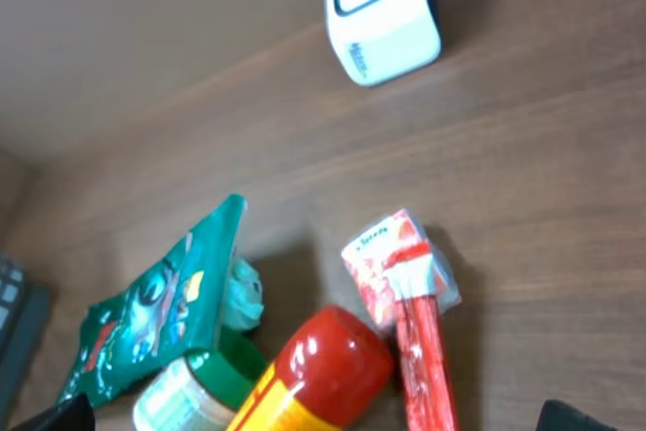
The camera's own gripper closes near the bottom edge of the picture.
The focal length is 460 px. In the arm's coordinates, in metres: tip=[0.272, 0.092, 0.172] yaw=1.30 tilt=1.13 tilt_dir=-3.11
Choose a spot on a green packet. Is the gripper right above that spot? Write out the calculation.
Green packet: pixel (153, 323)
Spot straight below the gripper: below the picture
Error right in the picture ≈ -0.232 m
Error up in the picture ≈ 0.138 m
Picture right, in the arm's axes = (cos(yaw), sin(yaw)) = (cos(1.30), sin(1.30)) = (0.267, 0.964)
Picture up, in the arm's axes = (-sin(yaw), cos(yaw)) = (-0.964, 0.267)
Move = error right * picture right + error up * picture up = -0.232 * (0.267, 0.964) + 0.138 * (-0.964, 0.267) = (-0.195, -0.187) m
New position = tip + move = (0.272, 0.092) + (-0.195, -0.187) = (0.077, -0.095) m
Distance to move = sqrt((-0.195)^2 + (-0.187)^2) = 0.270 m
Lined up (within 0.02 m)? 0.270 >= 0.02, so no
